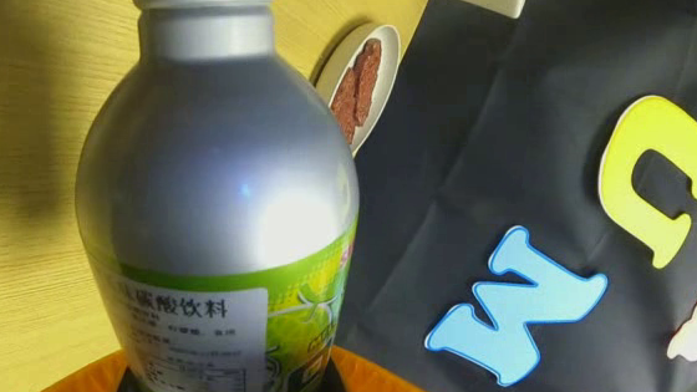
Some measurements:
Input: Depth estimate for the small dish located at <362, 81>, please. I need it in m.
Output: Looks like 0.490 meters.
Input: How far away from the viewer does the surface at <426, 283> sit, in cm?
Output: Maybe 75.7 centimeters.
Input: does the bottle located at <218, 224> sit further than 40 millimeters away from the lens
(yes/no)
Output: Yes
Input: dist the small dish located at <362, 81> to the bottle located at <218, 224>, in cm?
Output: Close to 45.8 centimeters.
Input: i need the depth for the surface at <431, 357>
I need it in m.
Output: Looks like 0.768 meters.
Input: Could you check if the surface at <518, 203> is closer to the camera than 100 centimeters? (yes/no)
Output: Yes
